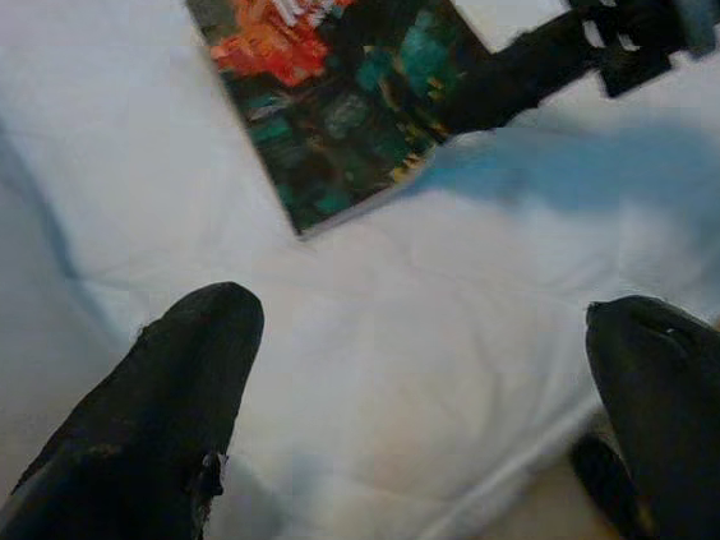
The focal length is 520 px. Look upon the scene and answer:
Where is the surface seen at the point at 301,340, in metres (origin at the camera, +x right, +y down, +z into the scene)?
(-0.030, 0.036, 0.270)

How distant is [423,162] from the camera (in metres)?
0.28

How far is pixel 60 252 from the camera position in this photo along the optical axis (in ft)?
0.99

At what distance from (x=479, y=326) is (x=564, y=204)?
9.4 centimetres

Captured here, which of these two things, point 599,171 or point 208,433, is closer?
point 208,433

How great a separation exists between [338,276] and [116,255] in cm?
12.7

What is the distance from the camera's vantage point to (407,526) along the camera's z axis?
261 mm

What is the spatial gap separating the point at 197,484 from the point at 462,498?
9.29 inches

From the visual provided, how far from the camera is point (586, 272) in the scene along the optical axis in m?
0.30

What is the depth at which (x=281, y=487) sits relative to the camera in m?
0.24

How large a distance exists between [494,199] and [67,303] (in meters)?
0.24

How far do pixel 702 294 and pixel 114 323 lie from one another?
349 millimetres

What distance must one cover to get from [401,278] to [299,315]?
58 millimetres

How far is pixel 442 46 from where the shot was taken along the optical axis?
26.2 centimetres

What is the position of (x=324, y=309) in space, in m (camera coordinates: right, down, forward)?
(-0.018, 0.021, 0.277)

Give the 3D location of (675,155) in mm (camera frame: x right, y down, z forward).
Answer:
(203, -74, 326)

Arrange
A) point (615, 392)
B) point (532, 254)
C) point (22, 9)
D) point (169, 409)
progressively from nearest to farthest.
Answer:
point (169, 409)
point (615, 392)
point (532, 254)
point (22, 9)

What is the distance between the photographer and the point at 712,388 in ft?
0.22

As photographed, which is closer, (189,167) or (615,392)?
(615,392)

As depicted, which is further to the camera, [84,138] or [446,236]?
[84,138]

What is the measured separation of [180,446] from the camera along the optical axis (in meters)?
0.07

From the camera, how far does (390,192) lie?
0.970 ft

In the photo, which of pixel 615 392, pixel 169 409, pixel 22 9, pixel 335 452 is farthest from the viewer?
pixel 22 9
